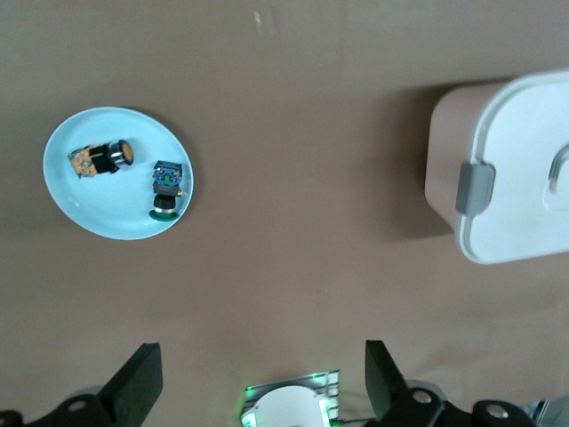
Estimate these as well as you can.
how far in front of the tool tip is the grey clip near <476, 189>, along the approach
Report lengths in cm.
23.5
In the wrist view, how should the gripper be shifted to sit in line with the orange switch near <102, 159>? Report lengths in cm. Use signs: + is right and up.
(-22.4, 11.1)
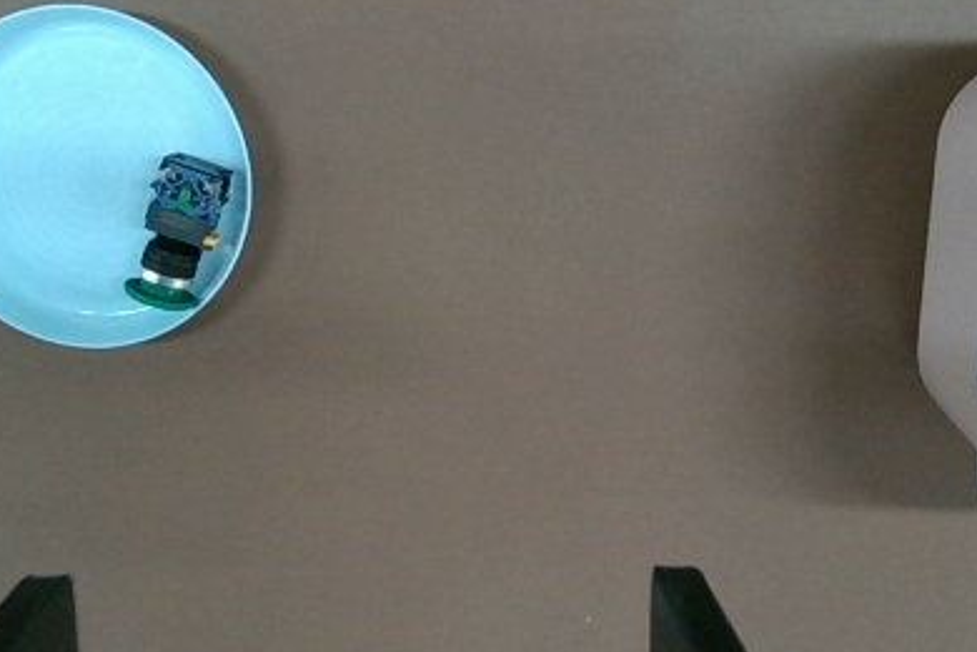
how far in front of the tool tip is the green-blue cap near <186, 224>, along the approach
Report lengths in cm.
34.0
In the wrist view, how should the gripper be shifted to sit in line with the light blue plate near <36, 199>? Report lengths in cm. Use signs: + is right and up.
(-20.8, 4.2)
